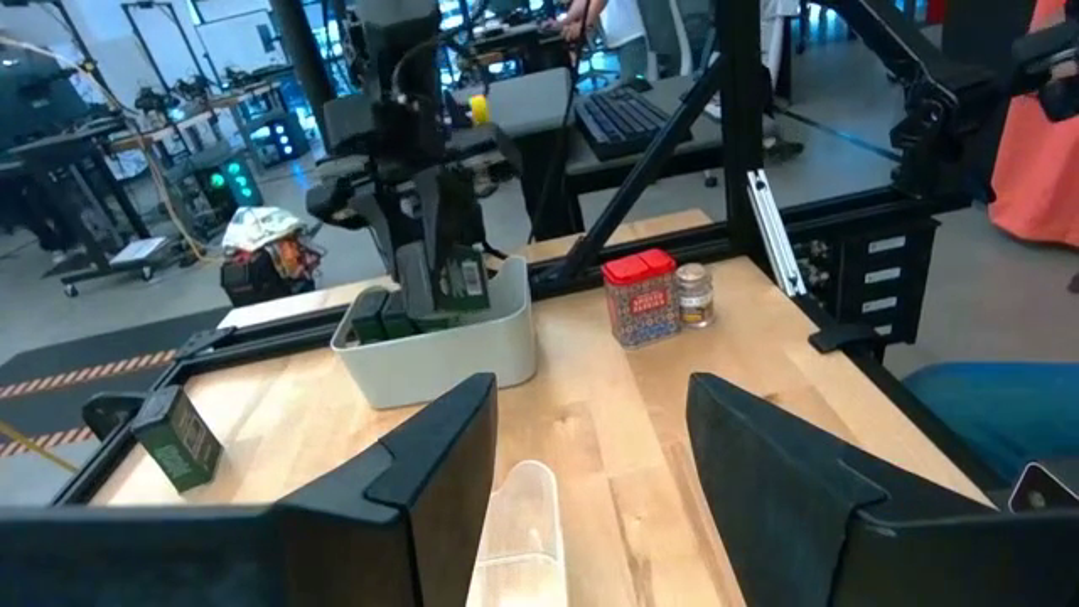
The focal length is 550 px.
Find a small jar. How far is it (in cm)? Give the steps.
Pixel: (695, 277)
Opposite edges: (692, 263), (698, 325)
Apparent span = √((698 - 692)² + (325 - 263)²) = 62 px
Physical span ≈ 6.4 cm
Depth = focal length · physical span / apparent span = 550 · 6.4 / 62 = 56.8 cm
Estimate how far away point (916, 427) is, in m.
0.401
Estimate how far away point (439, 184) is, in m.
0.423
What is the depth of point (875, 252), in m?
0.674
